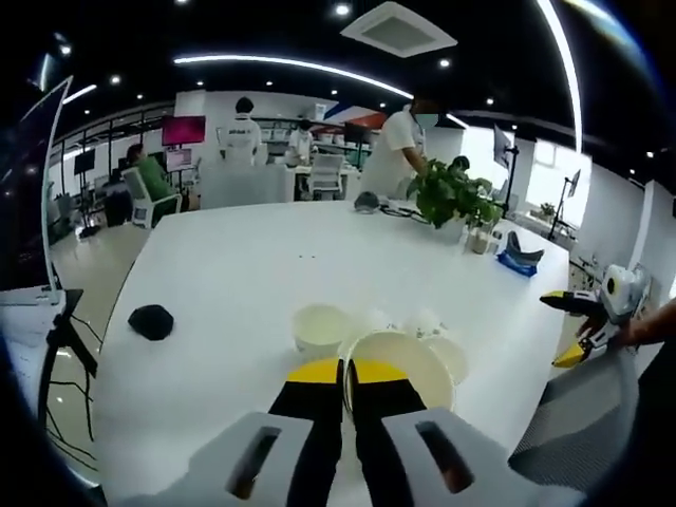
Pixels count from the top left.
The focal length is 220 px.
Measured from the camera, pixel column 419, row 326 is 303 millimeters away.
From the viewpoint of this photo, pixel column 218, row 105 is 3441 millimeters away.
In camera coordinates, pixel column 190, row 113 has a depth of 3106 millimeters.
The 3D distance between pixel column 419, row 326 and pixel column 280, row 194 comes to 1001 millimeters.
Pixel column 283, row 353 lies at roughly 306 millimeters from the camera.
